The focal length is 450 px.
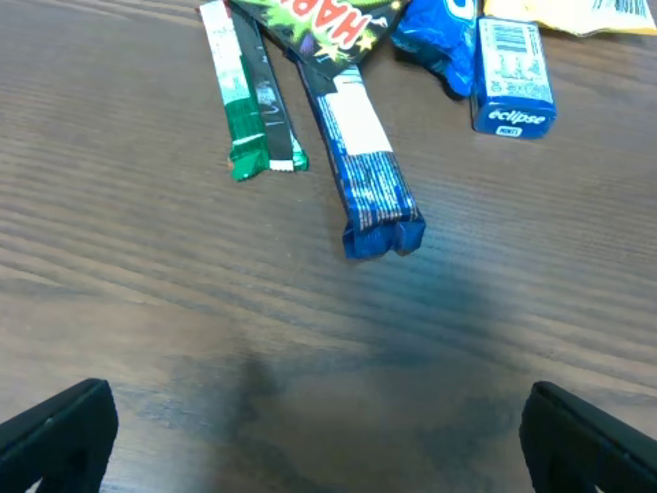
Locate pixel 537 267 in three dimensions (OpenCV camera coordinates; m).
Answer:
(0.098, 0.010, 0.210)

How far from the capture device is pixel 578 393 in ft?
0.600

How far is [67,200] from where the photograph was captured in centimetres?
20.8

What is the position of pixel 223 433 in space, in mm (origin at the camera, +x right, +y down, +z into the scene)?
(-39, 70, 165)

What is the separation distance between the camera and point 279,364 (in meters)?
0.179

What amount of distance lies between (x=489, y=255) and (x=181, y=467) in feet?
0.521

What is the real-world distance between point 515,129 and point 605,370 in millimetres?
130

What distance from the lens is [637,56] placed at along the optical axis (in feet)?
0.962

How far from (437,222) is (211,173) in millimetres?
115

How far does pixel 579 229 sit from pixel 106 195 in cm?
23.3

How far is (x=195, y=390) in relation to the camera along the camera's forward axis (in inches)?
6.75

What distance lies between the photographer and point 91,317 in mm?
182

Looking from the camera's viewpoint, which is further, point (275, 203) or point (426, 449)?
point (275, 203)

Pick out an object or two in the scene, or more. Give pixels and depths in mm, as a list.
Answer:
- green-and-silver stick (238, 102): 223 mm
- blue gum box (513, 80): 240 mm
- blue stick (363, 163): 206 mm

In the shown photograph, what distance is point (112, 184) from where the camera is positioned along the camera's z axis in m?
0.215

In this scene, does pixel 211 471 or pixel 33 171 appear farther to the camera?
pixel 33 171

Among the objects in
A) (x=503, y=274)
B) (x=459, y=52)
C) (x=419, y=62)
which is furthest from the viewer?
(x=419, y=62)

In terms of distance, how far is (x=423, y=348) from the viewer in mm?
187
